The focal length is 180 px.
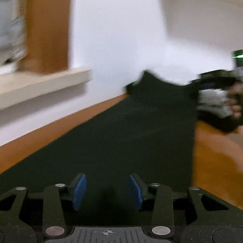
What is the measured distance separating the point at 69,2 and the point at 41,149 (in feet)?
0.924

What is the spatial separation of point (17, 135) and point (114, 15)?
0.393 m

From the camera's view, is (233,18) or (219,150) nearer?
(219,150)

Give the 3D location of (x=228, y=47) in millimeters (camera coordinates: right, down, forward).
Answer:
(468, -327, 638)

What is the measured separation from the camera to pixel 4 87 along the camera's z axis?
0.833 ft

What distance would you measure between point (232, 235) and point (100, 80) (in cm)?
47.3

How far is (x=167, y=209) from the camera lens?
0.229ft

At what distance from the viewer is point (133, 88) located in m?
0.567

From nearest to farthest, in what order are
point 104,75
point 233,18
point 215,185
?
point 215,185, point 104,75, point 233,18

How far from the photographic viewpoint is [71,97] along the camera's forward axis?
0.413 m

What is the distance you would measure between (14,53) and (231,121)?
1.780 feet

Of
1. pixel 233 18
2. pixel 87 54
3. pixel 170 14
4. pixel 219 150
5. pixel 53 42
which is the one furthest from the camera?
pixel 170 14

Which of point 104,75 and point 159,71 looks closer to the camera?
point 104,75

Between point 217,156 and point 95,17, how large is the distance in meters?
0.423

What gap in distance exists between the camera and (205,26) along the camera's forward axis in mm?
650

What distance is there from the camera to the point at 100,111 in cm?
45.9

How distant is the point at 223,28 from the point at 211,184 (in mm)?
682

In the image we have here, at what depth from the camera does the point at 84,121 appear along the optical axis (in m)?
0.403

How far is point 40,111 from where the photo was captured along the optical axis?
1.144ft

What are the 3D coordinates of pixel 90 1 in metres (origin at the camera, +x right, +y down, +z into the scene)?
(-0.068, -0.289, 0.358)

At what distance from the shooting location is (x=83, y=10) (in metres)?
0.355

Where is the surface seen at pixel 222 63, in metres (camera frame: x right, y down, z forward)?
(0.449, -0.261, 0.684)

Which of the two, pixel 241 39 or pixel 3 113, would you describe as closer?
pixel 3 113
